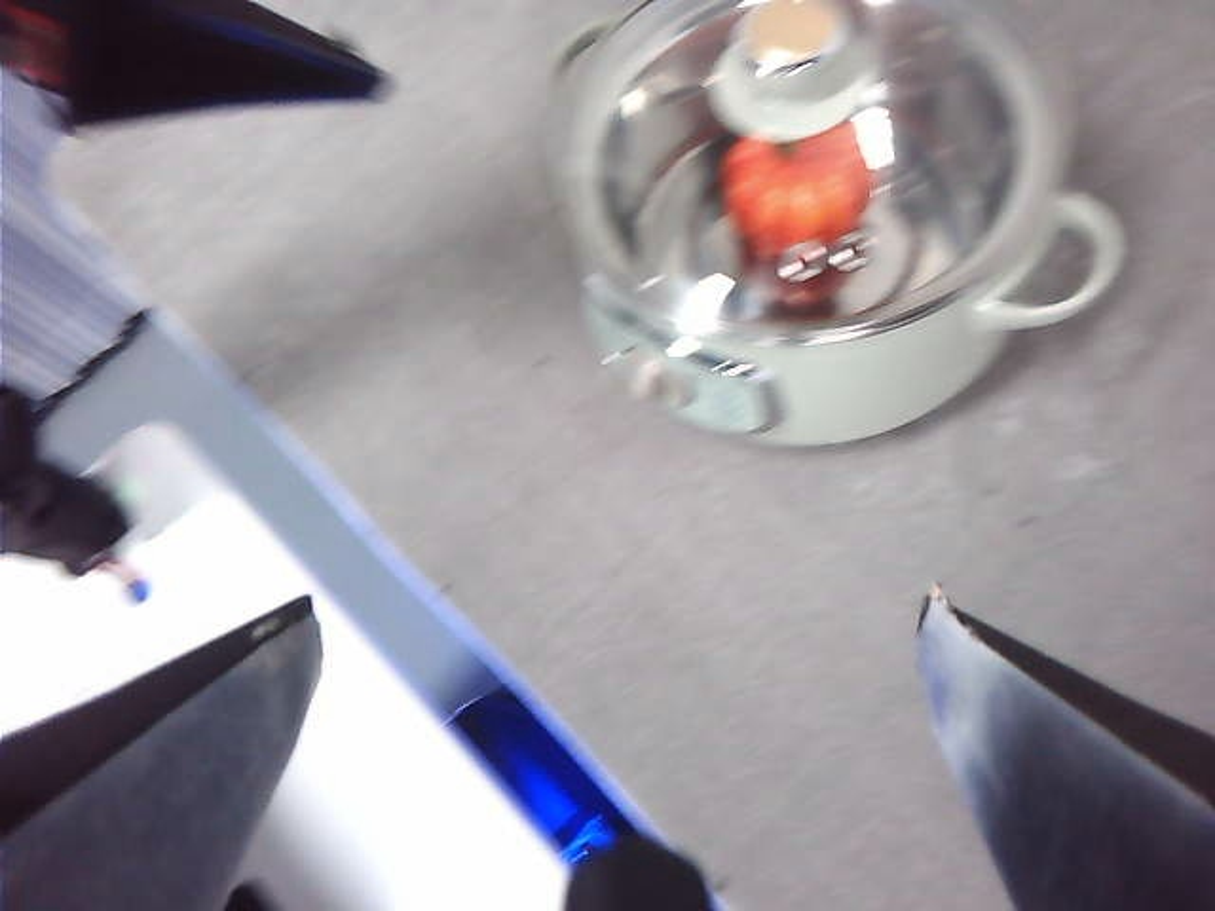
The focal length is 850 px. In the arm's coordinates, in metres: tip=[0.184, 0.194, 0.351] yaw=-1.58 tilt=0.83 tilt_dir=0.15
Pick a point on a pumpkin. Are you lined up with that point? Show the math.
Pumpkin: at (794, 198)
Going straight down, the gripper lands at: (724, 788)
Gap right in the picture ≈ 0.052 m
Gap up in the picture ≈ 0.274 m
Picture right, in the arm's axes = (cos(yaw), sin(yaw)) = (cos(-1.58), sin(-1.58)) = (-0.009, -1.000)
Picture up, in the arm's axes = (-sin(yaw), cos(yaw)) = (1.000, -0.009)
Move = gap right · picture right + gap up · picture up = 0.052 · (-0.009, -1.000) + 0.274 · (1.000, -0.009) = (0.274, -0.054) m
Target = tip + move = (0.184, 0.194) + (0.274, -0.054) = (0.458, 0.140) m
Length of the move = √(0.274² + (-0.054)²) = 0.279 m
Lined up (within 0.02 m)? 0.279 ≥ 0.02, so no
